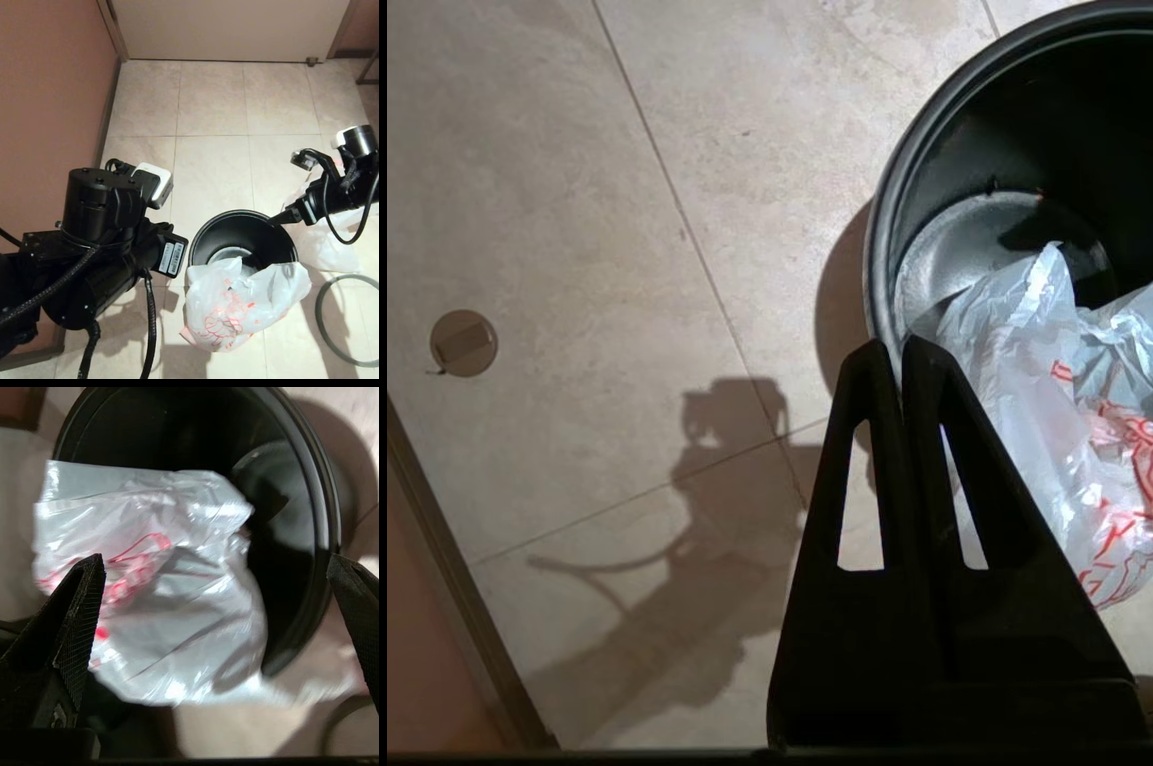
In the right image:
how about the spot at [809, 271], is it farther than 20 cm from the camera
yes
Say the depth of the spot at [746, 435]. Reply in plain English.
61.6 cm, roughly.
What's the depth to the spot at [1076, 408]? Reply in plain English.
It's about 35.8 cm away.
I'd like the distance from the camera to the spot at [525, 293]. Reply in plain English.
The depth is 61.5 cm.
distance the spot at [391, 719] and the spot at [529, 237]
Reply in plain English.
Somewhere around 38.1 cm.
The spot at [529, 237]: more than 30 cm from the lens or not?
yes
